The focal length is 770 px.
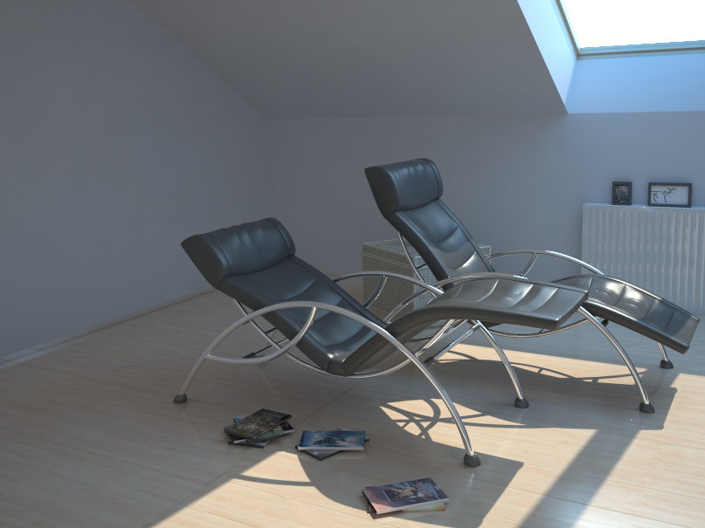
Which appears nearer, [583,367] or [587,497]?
[587,497]

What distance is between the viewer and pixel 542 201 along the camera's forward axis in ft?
20.9

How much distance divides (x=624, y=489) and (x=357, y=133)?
176 inches

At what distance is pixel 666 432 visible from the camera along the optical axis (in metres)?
3.83

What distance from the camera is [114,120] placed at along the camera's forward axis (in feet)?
18.9

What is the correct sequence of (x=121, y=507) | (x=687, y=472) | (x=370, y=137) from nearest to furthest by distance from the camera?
(x=121, y=507) < (x=687, y=472) < (x=370, y=137)

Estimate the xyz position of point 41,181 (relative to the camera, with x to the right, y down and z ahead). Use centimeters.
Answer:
(-213, -57, 524)

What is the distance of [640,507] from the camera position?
3.14m

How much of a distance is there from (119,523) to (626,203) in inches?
176

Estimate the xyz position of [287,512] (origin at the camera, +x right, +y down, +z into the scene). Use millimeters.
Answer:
(-261, 1002, 3148)

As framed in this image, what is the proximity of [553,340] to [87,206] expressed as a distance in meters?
3.45

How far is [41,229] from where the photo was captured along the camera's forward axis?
528cm

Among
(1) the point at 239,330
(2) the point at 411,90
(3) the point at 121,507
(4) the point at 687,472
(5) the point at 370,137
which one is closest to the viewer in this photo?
(3) the point at 121,507

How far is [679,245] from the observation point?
19.1ft

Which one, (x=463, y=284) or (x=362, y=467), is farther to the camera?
(x=463, y=284)

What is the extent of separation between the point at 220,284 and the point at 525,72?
293 centimetres

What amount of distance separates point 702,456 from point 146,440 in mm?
2623

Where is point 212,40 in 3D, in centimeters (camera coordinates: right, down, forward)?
(-112, -180, 615)

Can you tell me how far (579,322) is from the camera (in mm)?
4228

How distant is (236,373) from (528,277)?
9.44ft

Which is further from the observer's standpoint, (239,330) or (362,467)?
(239,330)

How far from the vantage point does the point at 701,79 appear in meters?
5.77

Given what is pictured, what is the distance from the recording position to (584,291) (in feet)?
12.4
